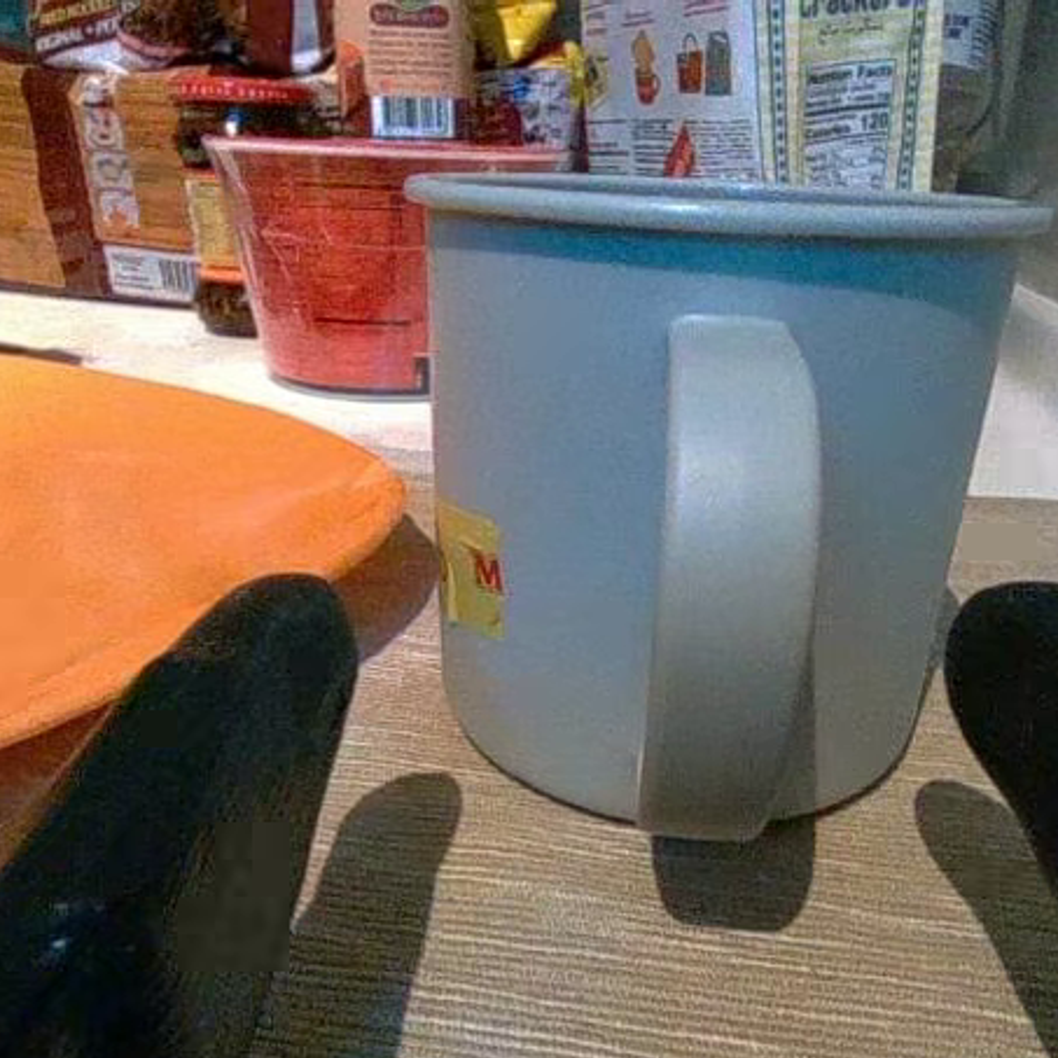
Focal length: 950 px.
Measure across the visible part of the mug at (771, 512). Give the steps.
Physical size ≈ 6.7 cm
Edges: (438, 493), (958, 524)
Size in the image = sqrt((958 - 438)^2 + (524 - 493)^2) = 521 px
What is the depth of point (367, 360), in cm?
32.1
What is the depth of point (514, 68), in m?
0.41
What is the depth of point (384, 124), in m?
0.34
